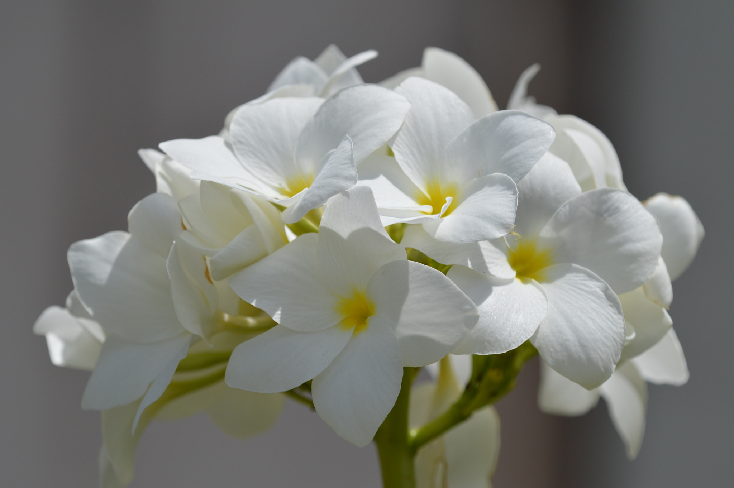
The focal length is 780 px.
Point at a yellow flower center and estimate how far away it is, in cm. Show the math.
Position in the image: (355, 311)
Edge pixels: (348, 329), (360, 291)
Span in pixels = sqrt((360 - 348)**2 + (329 - 291)**2) = 40 px
True span ~ 1.2 cm
Distance = focal length * true span / span in pixels = 780 * 1.2 / 40 = 23.4 cm
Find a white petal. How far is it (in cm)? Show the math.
Position in the image: (360, 383)
Edge pixels: (340, 436), (385, 323)
Span in pixels = sqrt((385 - 340)**2 + (436 - 323)**2) = 122 px
True span ~ 3.3 cm
Distance = focal length * true span / span in pixels = 780 * 3.3 / 122 = 21.1 cm
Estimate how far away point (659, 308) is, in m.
0.247
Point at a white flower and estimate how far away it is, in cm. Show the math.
Position in the image: (347, 317)
Edge pixels: (248, 390), (420, 264)
Span in pixels = sqrt((420 - 248)**2 + (390 - 264)**2) = 213 px
True span ~ 5.9 cm
Distance = focal length * true span / span in pixels = 780 * 5.9 / 213 = 21.6 cm
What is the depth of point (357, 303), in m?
0.229
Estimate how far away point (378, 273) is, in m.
0.218
